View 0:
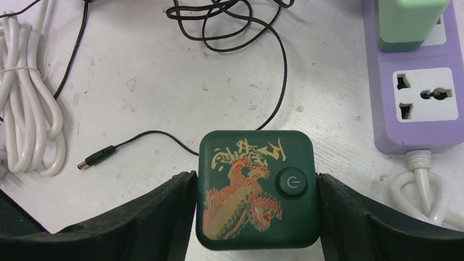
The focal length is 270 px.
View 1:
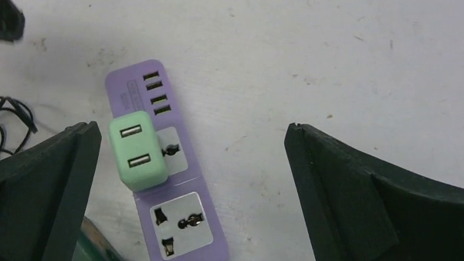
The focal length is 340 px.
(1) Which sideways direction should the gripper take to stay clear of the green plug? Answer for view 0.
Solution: left
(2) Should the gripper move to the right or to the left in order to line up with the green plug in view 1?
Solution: left
